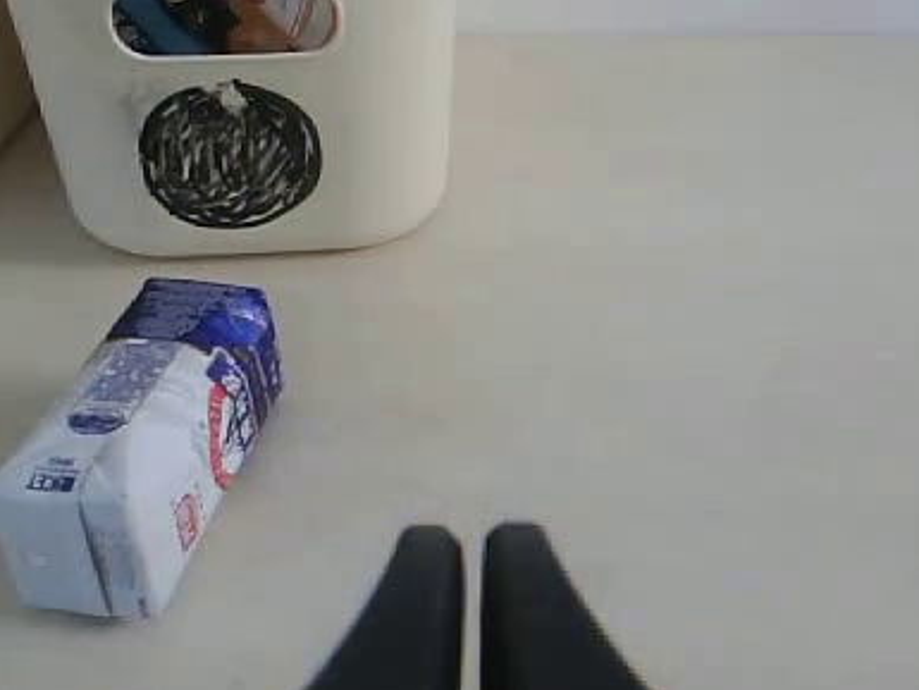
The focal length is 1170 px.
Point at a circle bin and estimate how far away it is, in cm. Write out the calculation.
Position in the image: (354, 113)
Endpoints: (13, 11), (454, 11)
Size in pixels = 454 - 13 = 441 px
Physical size: about 15.8 cm
Distance = focal length * physical size / size in pixels = 1170 * 15.8 / 441 = 41.9 cm
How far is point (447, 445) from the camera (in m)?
0.391
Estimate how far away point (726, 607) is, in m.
0.338
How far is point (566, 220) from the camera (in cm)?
50.7
